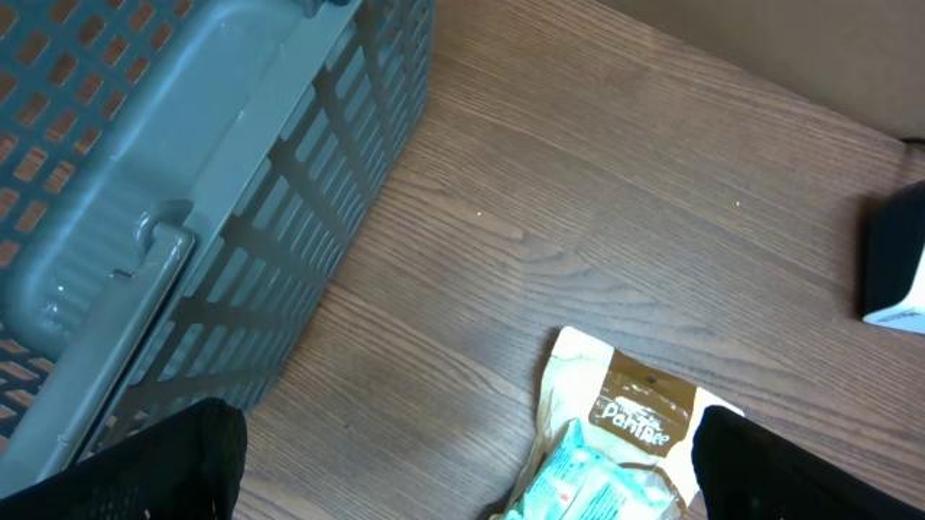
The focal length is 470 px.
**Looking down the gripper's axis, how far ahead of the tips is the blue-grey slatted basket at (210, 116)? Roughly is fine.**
14 in along the approach axis.

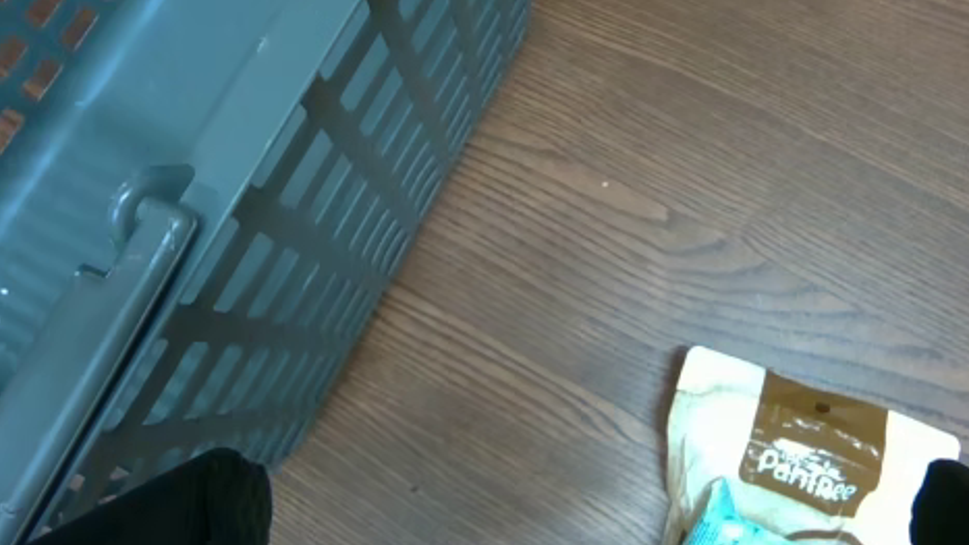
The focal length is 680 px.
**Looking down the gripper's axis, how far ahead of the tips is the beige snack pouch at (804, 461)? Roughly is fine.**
8 in along the approach axis.

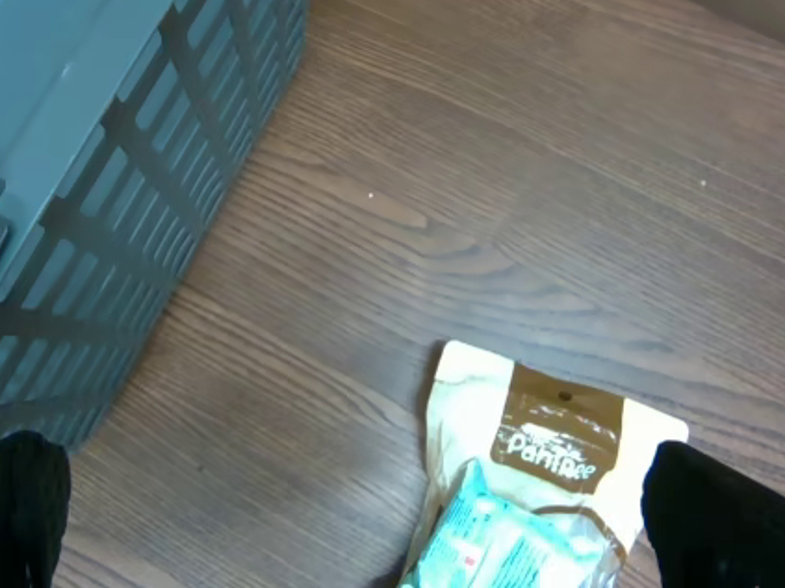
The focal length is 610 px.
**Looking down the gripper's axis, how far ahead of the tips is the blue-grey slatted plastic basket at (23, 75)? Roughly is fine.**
15 in along the approach axis.

